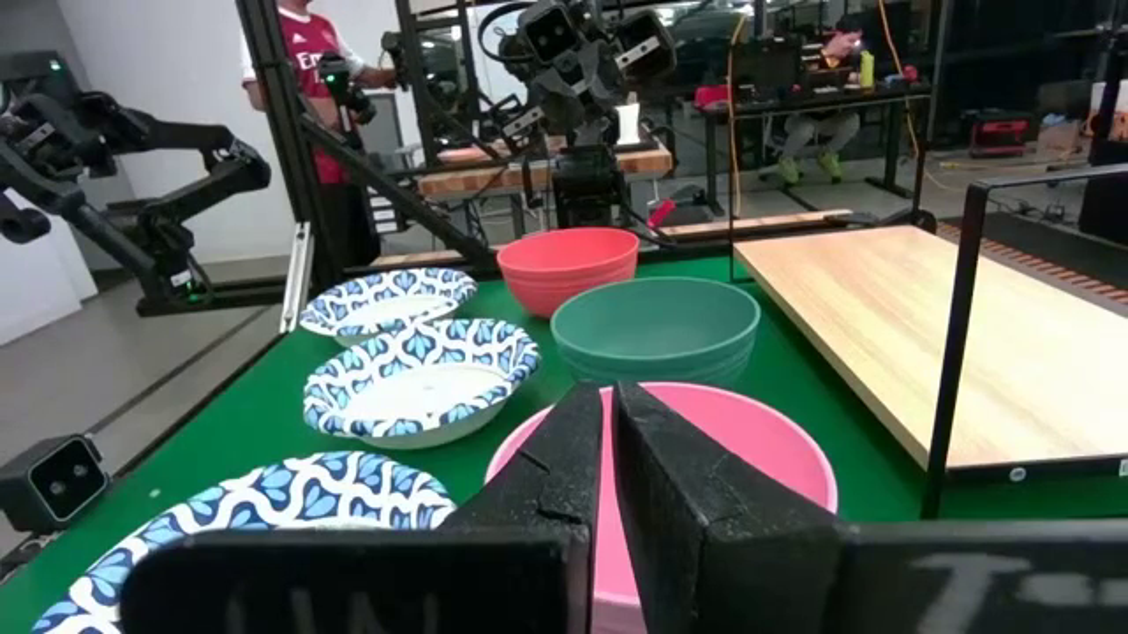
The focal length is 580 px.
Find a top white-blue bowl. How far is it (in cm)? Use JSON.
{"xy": [390, 300], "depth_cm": 68.4}
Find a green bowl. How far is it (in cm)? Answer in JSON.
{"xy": [660, 328], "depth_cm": 48.9}
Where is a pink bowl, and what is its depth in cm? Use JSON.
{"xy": [547, 279], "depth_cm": 54.7}
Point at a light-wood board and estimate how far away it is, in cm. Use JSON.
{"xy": [859, 282], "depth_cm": 48.8}
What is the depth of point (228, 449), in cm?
44.5
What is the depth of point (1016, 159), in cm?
404.8
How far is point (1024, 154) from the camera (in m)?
4.110
